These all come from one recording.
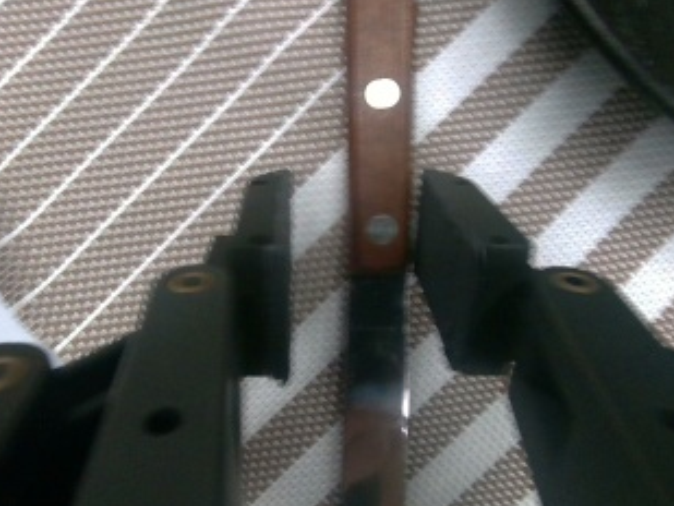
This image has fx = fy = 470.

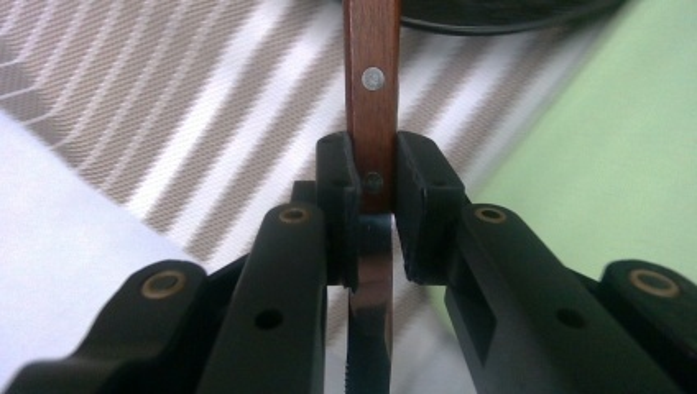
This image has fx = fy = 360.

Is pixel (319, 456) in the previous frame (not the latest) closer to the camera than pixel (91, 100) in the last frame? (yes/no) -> Yes.
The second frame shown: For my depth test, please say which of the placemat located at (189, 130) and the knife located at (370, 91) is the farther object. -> placemat
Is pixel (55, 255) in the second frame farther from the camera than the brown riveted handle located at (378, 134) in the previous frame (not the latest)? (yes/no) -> Yes.
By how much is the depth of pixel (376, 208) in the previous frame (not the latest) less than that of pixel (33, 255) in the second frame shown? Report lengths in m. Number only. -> 0.070
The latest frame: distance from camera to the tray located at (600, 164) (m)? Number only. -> 0.146
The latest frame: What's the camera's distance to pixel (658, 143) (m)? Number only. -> 0.144
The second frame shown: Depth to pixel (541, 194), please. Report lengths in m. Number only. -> 0.149
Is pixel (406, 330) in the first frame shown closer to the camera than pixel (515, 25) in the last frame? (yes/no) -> Yes.
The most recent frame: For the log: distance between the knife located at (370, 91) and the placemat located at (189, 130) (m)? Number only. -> 0.098
